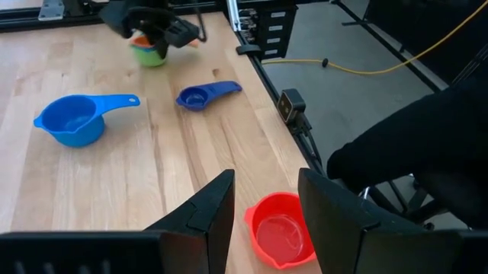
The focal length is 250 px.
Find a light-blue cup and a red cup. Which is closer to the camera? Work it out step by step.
Light-blue cup: at (70, 118), depth ≈ 40.5 cm
Red cup: at (273, 218), depth ≈ 33.4 cm
Compare the depths: 33.4 < 40.5
Closer to the camera: red cup
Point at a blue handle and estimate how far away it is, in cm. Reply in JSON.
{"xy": [107, 102], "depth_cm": 39.2}
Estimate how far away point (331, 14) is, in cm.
250.8
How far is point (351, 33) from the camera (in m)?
2.285
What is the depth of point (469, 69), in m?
1.665
